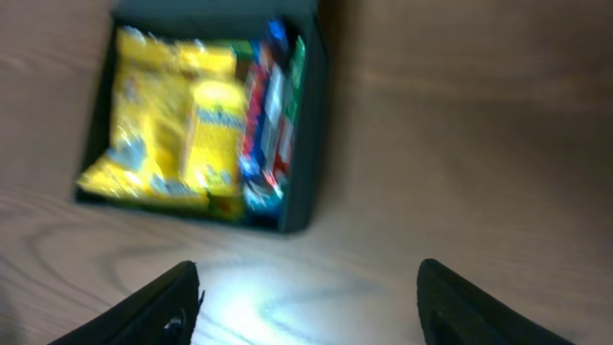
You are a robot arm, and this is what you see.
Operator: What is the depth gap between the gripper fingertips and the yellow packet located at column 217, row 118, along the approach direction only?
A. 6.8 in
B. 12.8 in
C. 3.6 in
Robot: A
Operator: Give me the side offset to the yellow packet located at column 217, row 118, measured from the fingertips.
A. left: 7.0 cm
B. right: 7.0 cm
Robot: A
